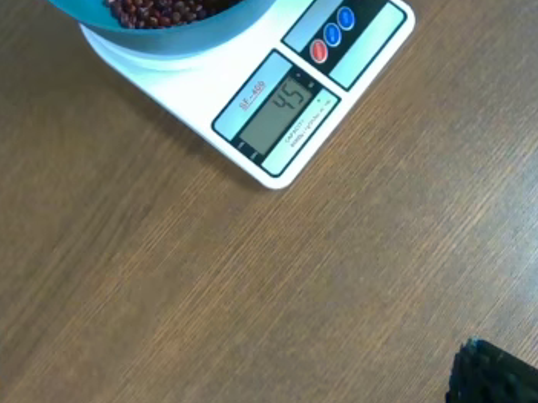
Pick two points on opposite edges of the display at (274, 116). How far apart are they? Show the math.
Actual span: about 5.1 cm
Opposite edges: (251, 145), (300, 85)
Span in pixels = sqrt((300 - 251)^2 + (145 - 85)^2) = 77 px
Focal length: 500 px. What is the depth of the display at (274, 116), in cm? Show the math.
Depth = focal length * actual span / span in pixels = 500 * 5.1 / 77 = 33.1 cm
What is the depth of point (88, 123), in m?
0.355
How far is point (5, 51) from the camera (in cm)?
37.5
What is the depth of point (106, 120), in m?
0.353
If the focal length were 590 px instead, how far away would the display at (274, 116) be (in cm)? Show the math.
Depth = focal length * actual span / span in pixels = 590 * 5.1 / 77 = 39.1 cm
